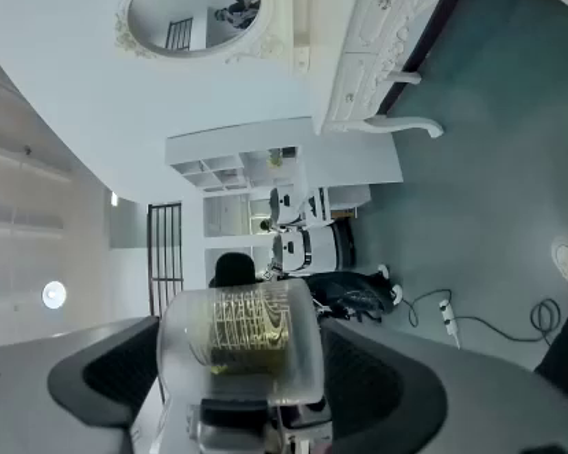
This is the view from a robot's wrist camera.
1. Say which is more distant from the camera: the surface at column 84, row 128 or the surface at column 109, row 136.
My answer is the surface at column 109, row 136.
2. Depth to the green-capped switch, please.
I can't answer that: there isn't a green-capped switch in the photo.
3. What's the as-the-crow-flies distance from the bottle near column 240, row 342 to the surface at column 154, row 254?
Somewhere around 4.50 m.
